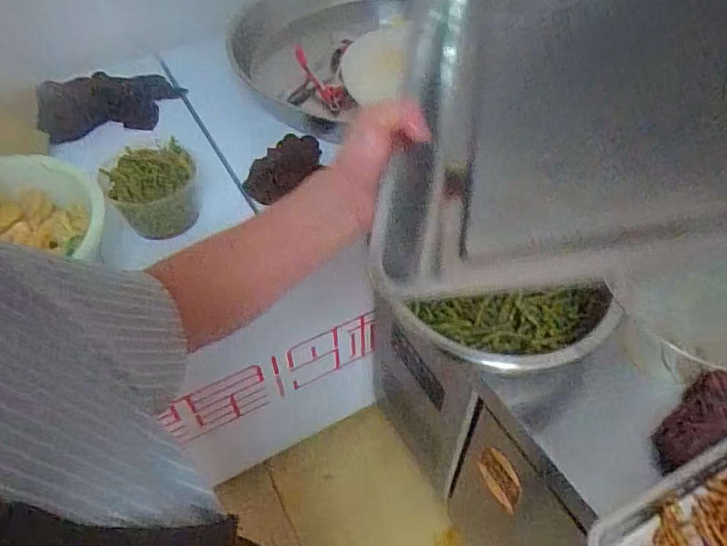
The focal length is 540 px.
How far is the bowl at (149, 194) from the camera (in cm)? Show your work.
Edge pixels: (157, 141), (157, 240)
Actual size ≈ 14.5 cm
Size in the image = 240 - 141 = 99 px
Distance from the camera = focal length * actual size / size in the image = 540 * 14.5 / 99 = 79.1 cm
